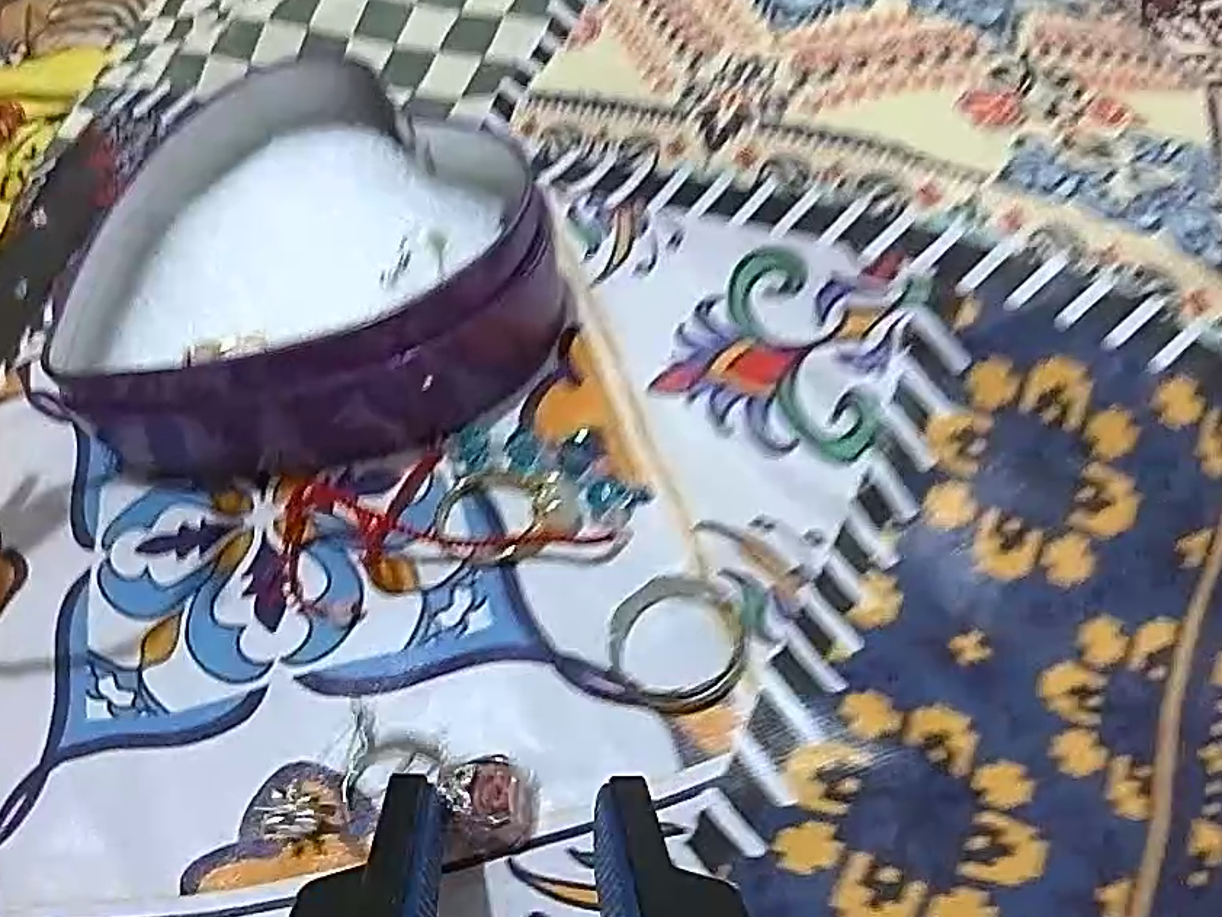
estimated width of the jewelry at pixel x=657, y=592 ... 0.9 in
distance camera to the jewelry at pixel x=657, y=592 ... 5.7 in
